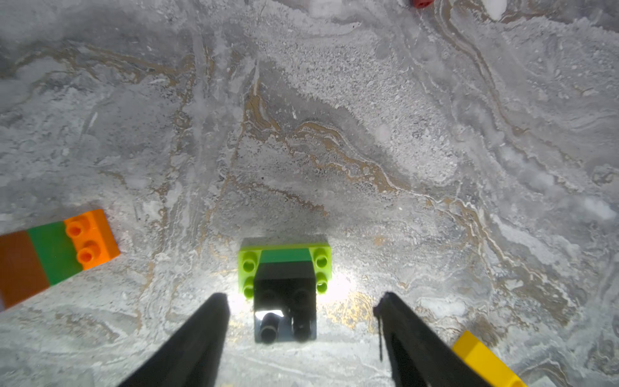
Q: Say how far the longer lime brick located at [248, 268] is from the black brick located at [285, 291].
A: They're about 3.8 centimetres apart.
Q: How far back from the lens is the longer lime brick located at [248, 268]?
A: Estimated at 14.0 centimetres.
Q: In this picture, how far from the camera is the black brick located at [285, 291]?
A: About 11.2 centimetres from the camera.
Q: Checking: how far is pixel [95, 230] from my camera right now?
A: 13.4 centimetres.
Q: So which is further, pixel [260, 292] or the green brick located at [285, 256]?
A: The green brick located at [285, 256] is the more distant one.
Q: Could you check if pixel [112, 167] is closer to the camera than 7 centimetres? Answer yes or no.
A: No
